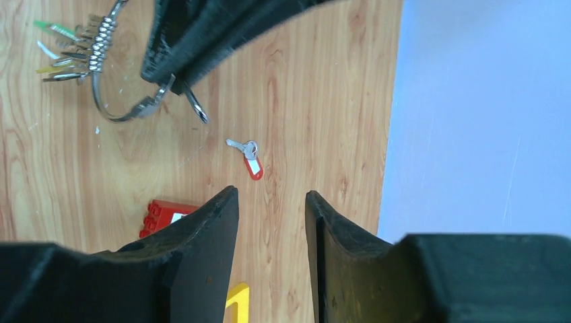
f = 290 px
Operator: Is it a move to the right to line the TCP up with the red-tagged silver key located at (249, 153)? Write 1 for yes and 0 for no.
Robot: 0
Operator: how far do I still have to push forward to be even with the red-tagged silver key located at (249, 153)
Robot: approximately 0.187 meters
